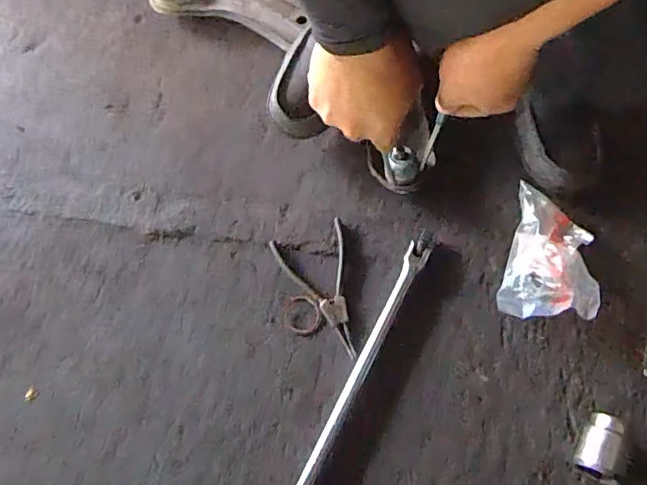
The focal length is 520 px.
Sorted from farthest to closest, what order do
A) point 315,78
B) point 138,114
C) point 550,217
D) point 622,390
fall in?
point 138,114 → point 550,217 → point 622,390 → point 315,78

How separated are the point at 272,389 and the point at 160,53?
20.79 inches

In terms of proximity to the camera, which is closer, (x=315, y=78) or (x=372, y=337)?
(x=315, y=78)

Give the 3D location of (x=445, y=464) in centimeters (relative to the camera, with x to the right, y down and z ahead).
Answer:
(13.2, 24.0, 55.4)

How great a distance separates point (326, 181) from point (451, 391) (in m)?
0.304

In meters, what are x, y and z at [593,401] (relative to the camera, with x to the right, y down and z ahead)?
(0.300, 0.176, 0.564)

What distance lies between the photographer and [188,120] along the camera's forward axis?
2.425ft

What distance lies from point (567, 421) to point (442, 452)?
14.2 centimetres

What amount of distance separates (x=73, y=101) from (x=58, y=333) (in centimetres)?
34.0

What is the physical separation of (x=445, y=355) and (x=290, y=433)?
197mm

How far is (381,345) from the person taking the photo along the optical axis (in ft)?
1.939

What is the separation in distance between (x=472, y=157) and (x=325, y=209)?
207 mm

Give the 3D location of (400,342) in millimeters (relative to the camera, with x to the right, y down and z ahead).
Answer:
(90, 118, 605)

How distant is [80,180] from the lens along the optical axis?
0.709 meters

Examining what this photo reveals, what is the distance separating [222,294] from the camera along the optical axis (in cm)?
64.0

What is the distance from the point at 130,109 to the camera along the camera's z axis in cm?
74.7

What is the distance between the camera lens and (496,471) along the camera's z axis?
0.549 m

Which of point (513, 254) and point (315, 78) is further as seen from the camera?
point (513, 254)

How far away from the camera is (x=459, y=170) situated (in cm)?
67.9

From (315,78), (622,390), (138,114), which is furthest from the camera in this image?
(138,114)

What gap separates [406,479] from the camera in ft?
1.804

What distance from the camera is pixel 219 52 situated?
0.775 metres

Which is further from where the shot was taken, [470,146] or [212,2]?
[212,2]
